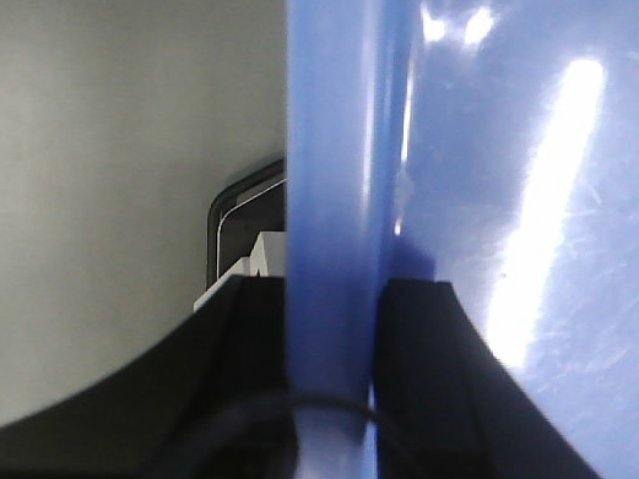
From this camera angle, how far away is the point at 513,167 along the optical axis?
0.434 feet

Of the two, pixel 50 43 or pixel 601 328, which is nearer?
pixel 601 328

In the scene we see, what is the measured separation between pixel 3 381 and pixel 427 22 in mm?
1280

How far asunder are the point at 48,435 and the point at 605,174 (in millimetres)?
118

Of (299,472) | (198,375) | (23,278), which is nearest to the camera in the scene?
(198,375)

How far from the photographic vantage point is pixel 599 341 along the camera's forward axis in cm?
15.1

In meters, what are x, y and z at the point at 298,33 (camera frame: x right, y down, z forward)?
(-0.003, -0.032, 0.092)

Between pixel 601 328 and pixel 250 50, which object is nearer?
pixel 601 328

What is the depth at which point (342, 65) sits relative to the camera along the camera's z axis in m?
0.096

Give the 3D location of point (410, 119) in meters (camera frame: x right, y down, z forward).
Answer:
(0.019, -0.026, 0.129)

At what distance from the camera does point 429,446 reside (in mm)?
72

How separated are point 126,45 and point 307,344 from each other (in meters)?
0.870

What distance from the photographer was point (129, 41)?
34.27 inches

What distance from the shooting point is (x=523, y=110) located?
0.416 feet

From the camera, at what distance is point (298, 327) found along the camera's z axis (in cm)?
10.1

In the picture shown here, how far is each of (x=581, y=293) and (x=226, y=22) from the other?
844mm

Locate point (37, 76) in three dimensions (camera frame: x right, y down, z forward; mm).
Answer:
(-402, -233, 865)

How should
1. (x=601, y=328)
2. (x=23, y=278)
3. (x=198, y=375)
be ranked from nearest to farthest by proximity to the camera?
1. (x=198, y=375)
2. (x=601, y=328)
3. (x=23, y=278)

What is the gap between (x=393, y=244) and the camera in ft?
0.455

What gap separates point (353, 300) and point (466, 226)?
4.6cm

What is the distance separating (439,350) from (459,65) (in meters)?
0.062

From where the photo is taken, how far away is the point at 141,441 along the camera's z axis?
0.213ft
